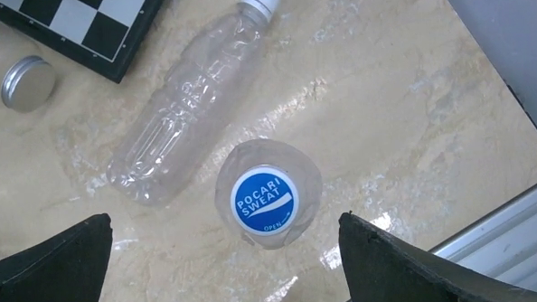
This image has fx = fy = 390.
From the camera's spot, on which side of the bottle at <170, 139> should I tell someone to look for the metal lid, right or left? Left.
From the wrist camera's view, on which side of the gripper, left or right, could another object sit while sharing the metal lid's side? Left.
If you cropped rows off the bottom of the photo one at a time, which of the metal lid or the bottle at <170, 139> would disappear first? The bottle.
